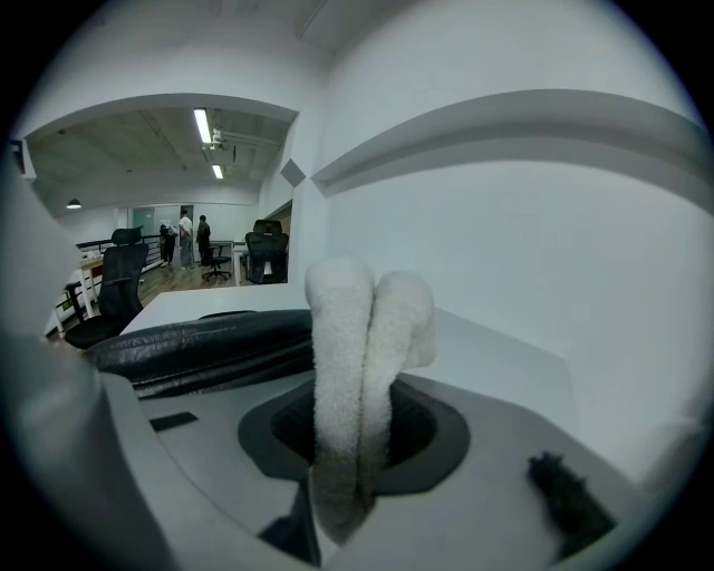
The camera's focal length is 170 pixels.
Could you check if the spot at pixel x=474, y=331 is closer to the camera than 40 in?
yes

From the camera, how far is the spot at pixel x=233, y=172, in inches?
150.6

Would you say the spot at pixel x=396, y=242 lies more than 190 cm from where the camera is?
no

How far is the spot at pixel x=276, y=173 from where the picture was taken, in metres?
2.718

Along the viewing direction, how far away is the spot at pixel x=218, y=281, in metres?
2.847

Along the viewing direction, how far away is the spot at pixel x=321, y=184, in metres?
1.307

